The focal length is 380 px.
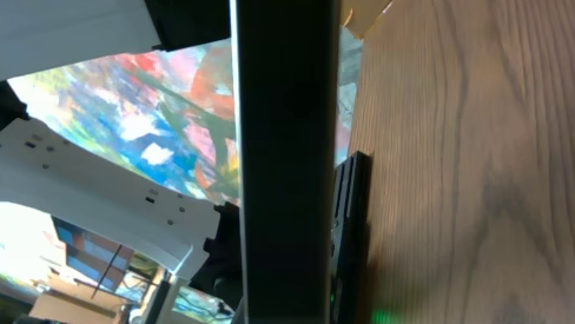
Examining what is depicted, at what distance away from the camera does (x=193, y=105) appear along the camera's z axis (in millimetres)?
1091

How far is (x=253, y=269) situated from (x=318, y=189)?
1.5 cm

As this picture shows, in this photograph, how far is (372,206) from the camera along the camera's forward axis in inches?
18.33

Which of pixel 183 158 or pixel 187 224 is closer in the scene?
pixel 187 224

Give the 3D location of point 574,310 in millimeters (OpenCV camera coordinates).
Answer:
(161, 83, 219)

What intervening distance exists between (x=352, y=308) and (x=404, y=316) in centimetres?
7.6

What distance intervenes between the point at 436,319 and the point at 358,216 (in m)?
0.18

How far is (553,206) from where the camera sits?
260mm

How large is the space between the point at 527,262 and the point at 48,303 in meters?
3.63

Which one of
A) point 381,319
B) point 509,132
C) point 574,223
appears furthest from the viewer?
point 381,319

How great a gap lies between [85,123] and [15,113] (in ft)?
3.44

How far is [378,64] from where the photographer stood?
0.65 metres

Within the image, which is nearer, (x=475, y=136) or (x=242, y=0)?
(x=242, y=0)

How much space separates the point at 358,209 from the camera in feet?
1.56

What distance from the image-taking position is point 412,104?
489 mm

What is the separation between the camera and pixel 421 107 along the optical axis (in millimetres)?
467

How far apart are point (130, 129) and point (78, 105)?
0.18 meters

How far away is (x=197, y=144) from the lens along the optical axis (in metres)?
1.22

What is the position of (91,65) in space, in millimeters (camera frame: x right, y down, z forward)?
(-555, -273, 1057)

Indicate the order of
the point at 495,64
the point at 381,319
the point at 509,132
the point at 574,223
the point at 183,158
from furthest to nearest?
the point at 183,158 → the point at 495,64 → the point at 381,319 → the point at 509,132 → the point at 574,223

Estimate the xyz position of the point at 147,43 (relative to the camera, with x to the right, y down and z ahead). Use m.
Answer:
(-0.080, -0.068, 0.217)

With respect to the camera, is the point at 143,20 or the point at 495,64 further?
the point at 495,64

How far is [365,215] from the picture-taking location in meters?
0.47
